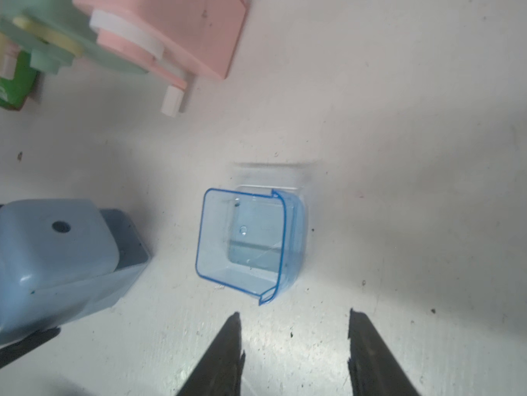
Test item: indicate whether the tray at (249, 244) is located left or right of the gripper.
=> From what I can see, left.
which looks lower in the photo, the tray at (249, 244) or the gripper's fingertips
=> The gripper's fingertips are lower in the photo.
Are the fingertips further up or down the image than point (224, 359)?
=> In the image, the fingertips appear further up.
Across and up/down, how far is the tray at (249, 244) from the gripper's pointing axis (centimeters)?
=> It's 2.1 cm left and 2.6 cm down in the gripper's frame.
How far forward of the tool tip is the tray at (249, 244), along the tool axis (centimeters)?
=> Still 6.9 cm.
